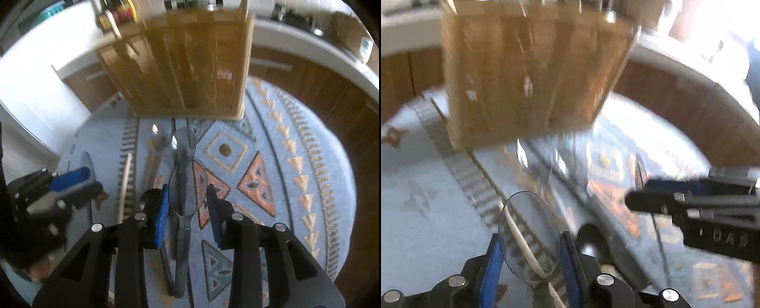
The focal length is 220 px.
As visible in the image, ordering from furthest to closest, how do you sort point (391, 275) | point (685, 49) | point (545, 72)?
point (685, 49) → point (545, 72) → point (391, 275)

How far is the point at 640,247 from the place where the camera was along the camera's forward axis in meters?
0.203

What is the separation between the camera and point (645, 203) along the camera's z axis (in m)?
0.154

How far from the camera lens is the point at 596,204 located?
0.722 ft

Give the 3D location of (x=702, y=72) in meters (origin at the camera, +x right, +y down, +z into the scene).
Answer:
(0.502, -0.318, 0.672)

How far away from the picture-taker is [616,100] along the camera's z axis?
1.267ft

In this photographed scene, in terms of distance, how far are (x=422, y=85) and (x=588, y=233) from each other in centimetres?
34.1

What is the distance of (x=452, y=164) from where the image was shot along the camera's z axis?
19.7 cm

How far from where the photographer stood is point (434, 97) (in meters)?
0.260

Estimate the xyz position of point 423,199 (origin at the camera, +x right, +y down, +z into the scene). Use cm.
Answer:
(-13.2, 3.8, 16.2)

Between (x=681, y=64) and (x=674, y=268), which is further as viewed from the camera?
(x=681, y=64)

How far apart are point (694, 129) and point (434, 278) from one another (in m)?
1.098

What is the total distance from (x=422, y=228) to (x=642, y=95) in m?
0.657

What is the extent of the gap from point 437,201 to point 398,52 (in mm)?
246

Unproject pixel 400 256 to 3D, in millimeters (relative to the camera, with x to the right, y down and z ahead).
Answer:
(-135, 79, 122)

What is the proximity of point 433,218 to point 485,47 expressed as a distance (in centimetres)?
14.9

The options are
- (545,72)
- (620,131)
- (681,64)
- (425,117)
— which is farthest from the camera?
(681,64)

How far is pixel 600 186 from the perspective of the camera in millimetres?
238

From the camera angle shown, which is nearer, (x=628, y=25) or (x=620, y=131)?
(x=628, y=25)

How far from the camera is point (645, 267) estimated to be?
0.189m

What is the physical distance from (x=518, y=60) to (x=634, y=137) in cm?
21.3

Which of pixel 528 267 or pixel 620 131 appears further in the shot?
pixel 620 131

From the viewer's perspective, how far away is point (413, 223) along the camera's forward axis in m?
0.145
